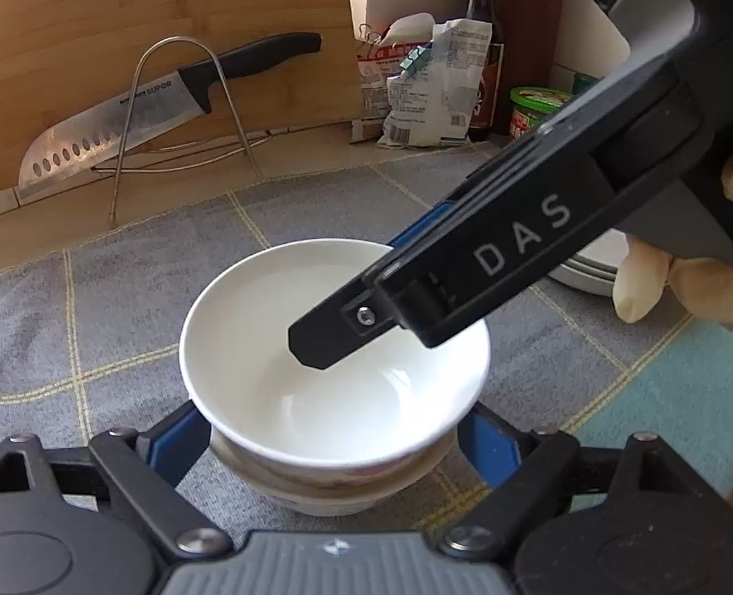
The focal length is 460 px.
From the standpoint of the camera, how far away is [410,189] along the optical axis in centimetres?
40.8

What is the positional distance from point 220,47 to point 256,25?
0.039 m

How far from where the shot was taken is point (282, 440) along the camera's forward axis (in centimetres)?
15.8

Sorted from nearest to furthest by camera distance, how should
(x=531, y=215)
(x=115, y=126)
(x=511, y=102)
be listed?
1. (x=531, y=215)
2. (x=115, y=126)
3. (x=511, y=102)

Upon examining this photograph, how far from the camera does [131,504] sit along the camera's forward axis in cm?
6.4

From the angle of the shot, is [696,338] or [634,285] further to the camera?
[696,338]

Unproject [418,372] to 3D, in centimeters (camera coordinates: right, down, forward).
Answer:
(2.0, 2.8, 17.1)

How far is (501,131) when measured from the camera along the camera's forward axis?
53.1cm

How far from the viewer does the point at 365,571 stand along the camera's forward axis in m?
0.053

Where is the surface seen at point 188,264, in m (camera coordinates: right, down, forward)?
(-0.124, -0.023, 0.303)

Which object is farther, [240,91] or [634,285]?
[240,91]

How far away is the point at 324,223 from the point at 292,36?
169 mm

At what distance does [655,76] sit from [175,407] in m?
0.234

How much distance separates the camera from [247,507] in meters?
0.180

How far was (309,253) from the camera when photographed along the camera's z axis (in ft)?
0.618

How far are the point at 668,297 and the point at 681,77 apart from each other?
316mm

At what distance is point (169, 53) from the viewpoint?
1.038ft

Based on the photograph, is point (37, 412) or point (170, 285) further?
point (170, 285)

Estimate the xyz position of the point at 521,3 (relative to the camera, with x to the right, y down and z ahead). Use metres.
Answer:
(0.193, -0.352, 0.445)

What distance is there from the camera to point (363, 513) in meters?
0.181

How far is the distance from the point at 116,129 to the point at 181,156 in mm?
120

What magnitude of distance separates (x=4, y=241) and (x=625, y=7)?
1.528 ft

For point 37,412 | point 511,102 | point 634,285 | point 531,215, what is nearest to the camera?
point 531,215
